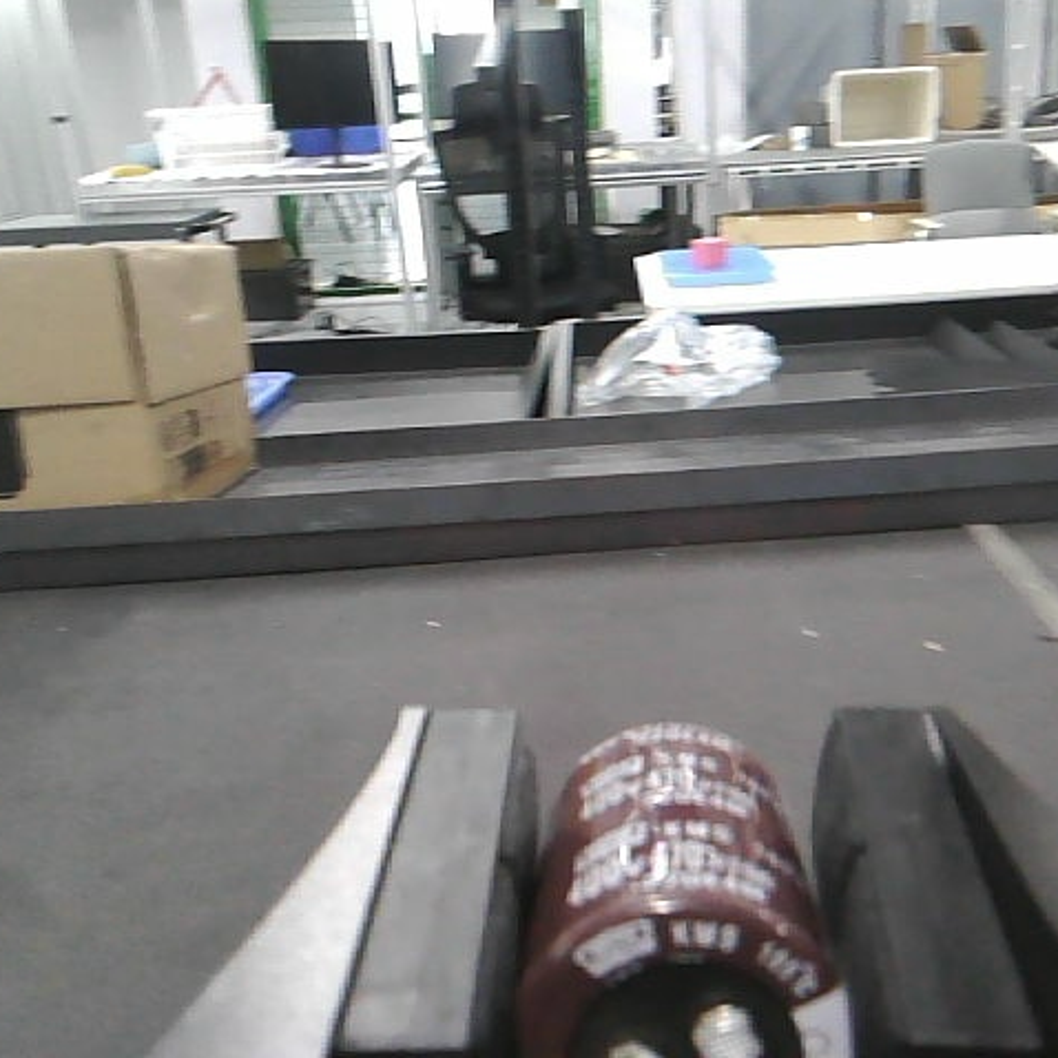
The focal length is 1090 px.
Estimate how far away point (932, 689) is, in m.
0.776
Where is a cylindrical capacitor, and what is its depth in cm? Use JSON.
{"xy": [678, 937], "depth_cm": 9.8}
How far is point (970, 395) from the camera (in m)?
1.245
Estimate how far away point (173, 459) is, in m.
1.003
